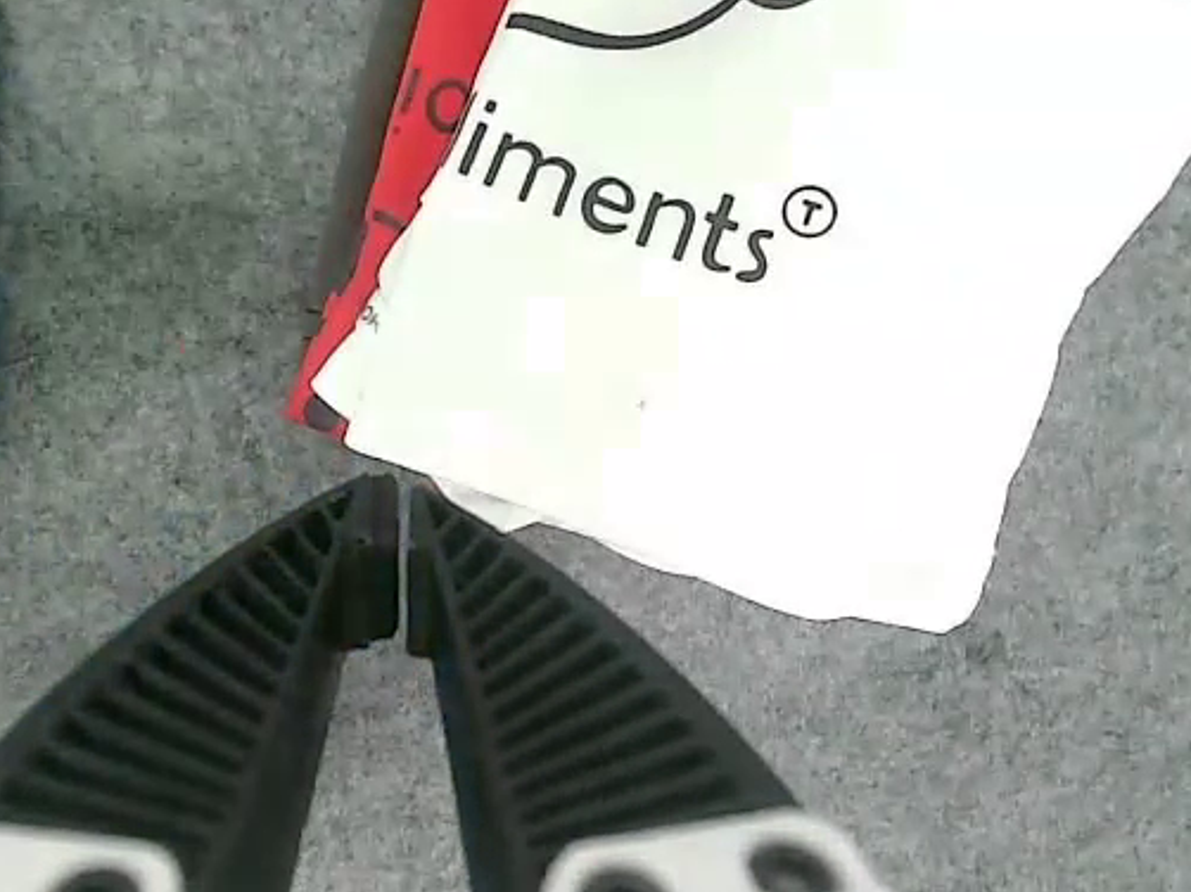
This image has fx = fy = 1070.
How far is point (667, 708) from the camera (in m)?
0.09
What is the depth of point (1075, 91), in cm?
22.8
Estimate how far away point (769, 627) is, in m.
0.31
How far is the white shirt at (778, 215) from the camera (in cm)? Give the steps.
Physical size: about 13.9 cm
Opposite edges: (480, 73), (1056, 348)
Apparent size = sqrt((1056 - 480)^2 + (348 - 73)^2) = 638 px
Distance from the camera = focal length * physical size / apparent size = 1070 * 13.9 / 638 = 23.3 cm
